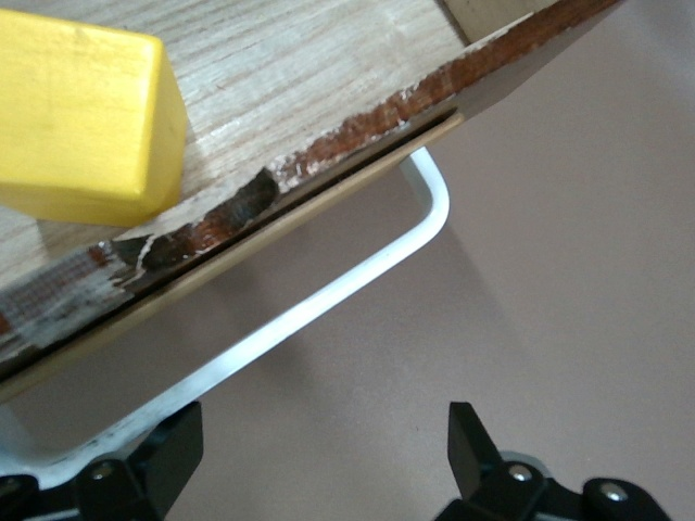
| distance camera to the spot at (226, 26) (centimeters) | 18 |
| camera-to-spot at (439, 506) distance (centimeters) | 29 |
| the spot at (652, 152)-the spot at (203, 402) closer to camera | spot at (203, 402) |
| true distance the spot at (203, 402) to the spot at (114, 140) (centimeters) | 20 |
